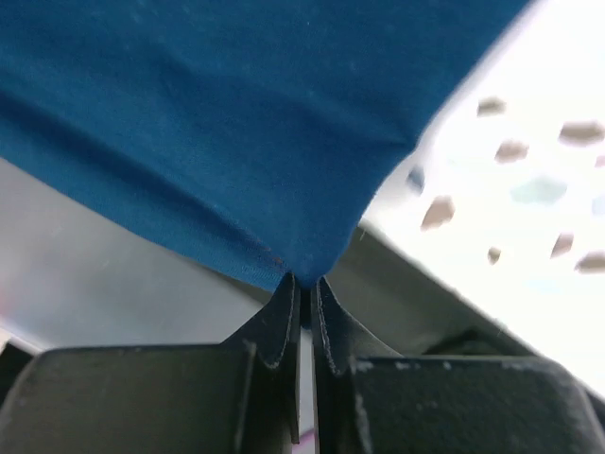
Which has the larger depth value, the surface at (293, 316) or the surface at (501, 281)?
the surface at (501, 281)
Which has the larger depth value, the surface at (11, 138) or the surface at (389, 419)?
the surface at (11, 138)
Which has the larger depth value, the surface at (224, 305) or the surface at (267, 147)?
the surface at (224, 305)
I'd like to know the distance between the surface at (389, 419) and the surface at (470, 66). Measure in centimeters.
12.6cm
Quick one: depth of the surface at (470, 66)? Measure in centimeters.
12.3cm
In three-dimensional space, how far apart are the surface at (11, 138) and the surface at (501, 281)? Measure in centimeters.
26.4cm
